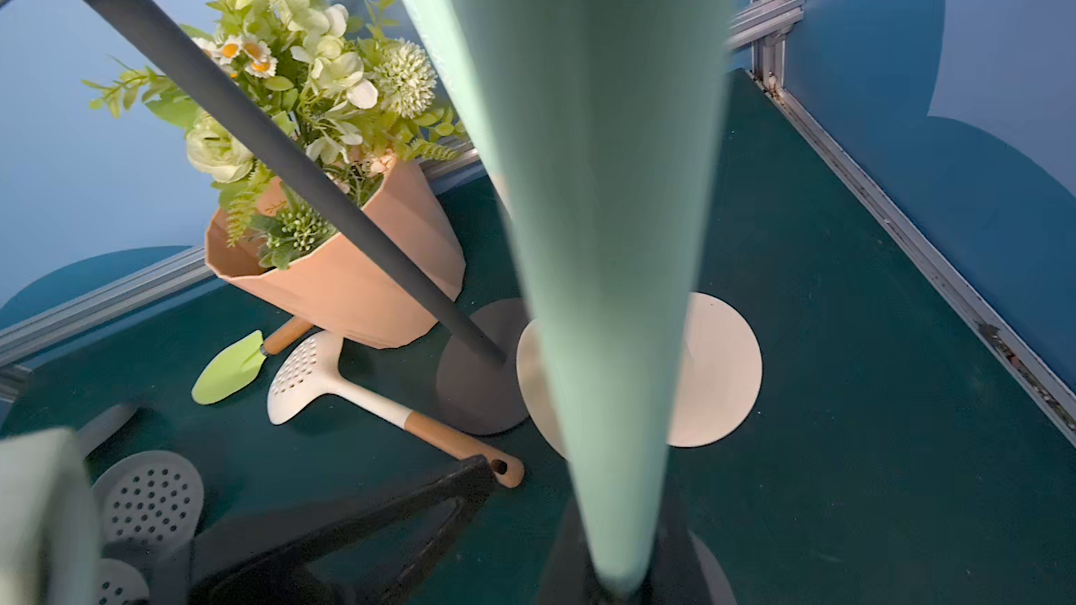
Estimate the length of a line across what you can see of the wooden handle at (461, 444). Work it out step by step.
Physical size ~ 12.4 cm
Edge pixels: (410, 415), (521, 478)
Apparent size = sqrt((521 - 410)**2 + (478 - 415)**2) = 128 px
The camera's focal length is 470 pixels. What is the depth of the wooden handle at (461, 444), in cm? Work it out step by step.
Depth = focal length * physical size / apparent size = 470 * 12.4 / 128 = 45.5 cm
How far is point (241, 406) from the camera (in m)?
0.55
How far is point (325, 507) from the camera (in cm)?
15.6
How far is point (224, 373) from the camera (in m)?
0.58
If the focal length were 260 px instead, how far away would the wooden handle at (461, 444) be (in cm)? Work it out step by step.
Depth = focal length * physical size / apparent size = 260 * 12.4 / 128 = 25.2 cm
